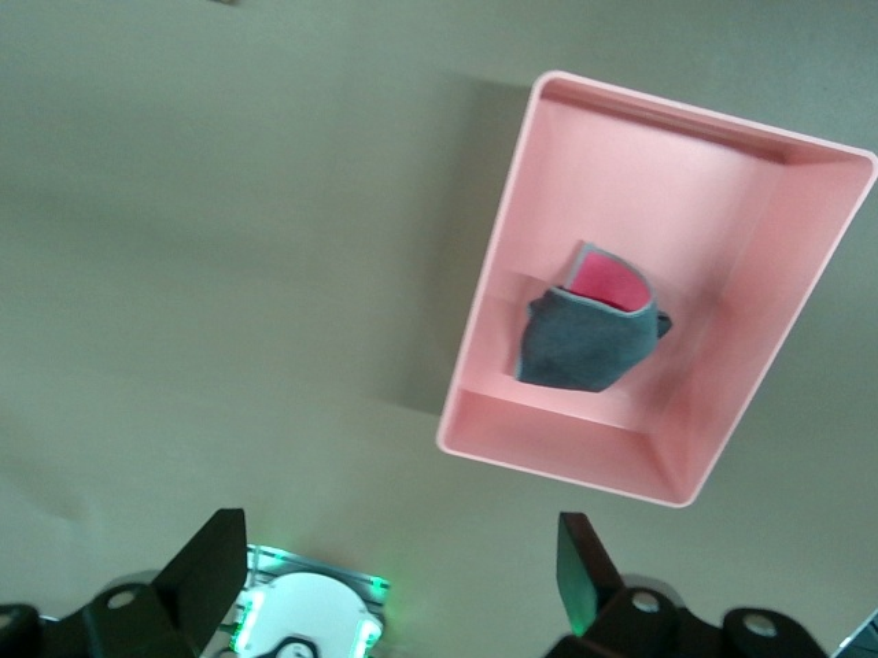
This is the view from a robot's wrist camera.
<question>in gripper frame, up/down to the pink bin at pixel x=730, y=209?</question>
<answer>Up: 13 centimeters</answer>
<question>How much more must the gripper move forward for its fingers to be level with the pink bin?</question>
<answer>32 centimeters</answer>
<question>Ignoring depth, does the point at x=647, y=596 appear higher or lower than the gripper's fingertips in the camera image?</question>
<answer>Lower</answer>
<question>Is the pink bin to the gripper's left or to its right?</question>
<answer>Right</answer>
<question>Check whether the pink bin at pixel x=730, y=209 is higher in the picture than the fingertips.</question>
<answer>Yes</answer>
